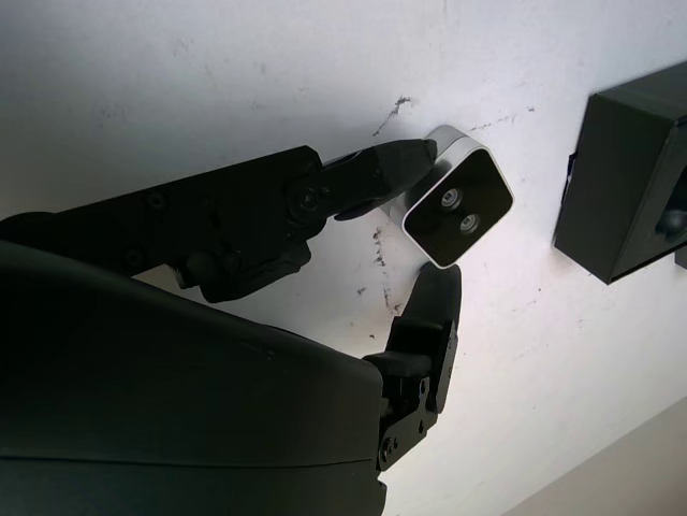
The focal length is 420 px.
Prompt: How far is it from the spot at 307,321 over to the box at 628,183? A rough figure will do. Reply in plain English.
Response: Measured point to point, the spot at 307,321 and the box at 628,183 are 16 cm apart.

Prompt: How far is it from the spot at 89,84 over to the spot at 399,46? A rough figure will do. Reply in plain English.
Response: Measured point to point, the spot at 89,84 and the spot at 399,46 are 9 cm apart.

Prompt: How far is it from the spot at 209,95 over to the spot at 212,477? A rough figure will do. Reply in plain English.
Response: Measured point to point, the spot at 209,95 and the spot at 212,477 are 10 cm apart.

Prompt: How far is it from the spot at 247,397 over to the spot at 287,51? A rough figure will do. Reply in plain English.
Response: Measured point to point, the spot at 247,397 and the spot at 287,51 are 10 cm apart.

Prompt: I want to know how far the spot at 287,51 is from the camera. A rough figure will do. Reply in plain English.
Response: The spot at 287,51 sits 12 cm from the camera.

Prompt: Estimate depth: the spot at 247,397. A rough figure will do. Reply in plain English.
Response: The distance from the camera to the spot at 247,397 comes out to 6 cm.

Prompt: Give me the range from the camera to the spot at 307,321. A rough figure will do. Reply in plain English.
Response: Measured from the camera, the spot at 307,321 is 20 cm away.

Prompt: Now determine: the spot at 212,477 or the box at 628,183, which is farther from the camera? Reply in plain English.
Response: Of the spot at 212,477 and the box at 628,183, the more distant from the viewpoint is the box at 628,183.

